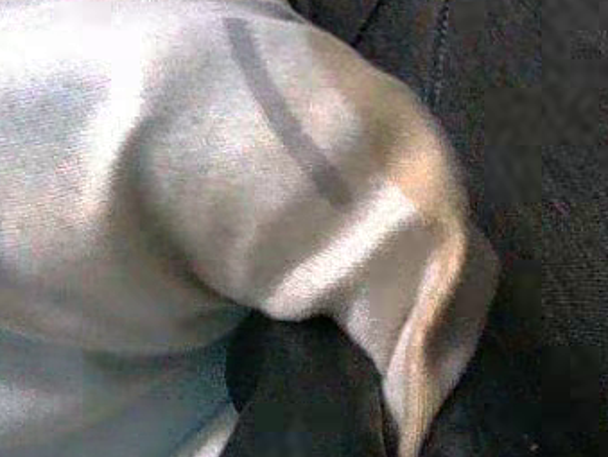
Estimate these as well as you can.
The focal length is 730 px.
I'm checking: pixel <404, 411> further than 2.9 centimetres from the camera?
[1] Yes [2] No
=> 1
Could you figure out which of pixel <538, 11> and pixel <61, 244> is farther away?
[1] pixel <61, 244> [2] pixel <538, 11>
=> 2
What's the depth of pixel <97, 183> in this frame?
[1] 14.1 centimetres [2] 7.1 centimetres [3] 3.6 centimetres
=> 2
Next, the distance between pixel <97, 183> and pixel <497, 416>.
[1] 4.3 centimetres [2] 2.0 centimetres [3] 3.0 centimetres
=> 1
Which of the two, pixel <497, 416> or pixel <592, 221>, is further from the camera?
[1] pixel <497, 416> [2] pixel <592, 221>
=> 2
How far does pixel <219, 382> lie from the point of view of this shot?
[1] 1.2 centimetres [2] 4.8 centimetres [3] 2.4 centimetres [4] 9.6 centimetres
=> 4
